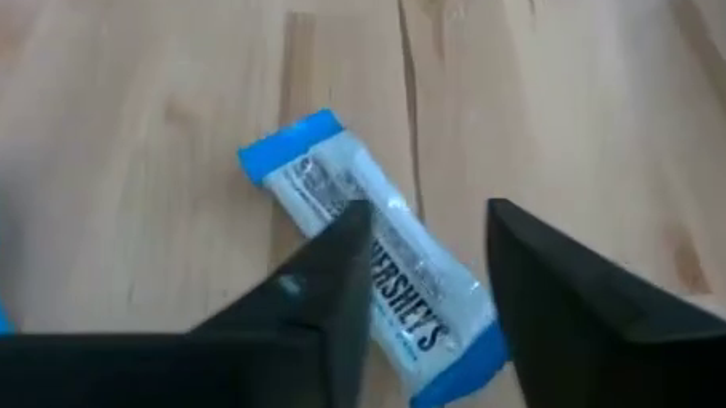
How far does the arm still need to advance before the fingertips are even with the blue-and-white wrapper @ <408, 264> (cm)? Leave out the unit. 0.6
In the wrist camera, up or down from the end effector centerline, how far is the blue-and-white wrapper @ <408, 264> (cm)? Leave out the unit. Use signs: + is up. -1.3
Compute the lateral displacement of the blue-and-white wrapper @ <408, 264> from the center of the fingertips. Report lengths in cm. Leave out the unit. Use signs: + is right. -0.7
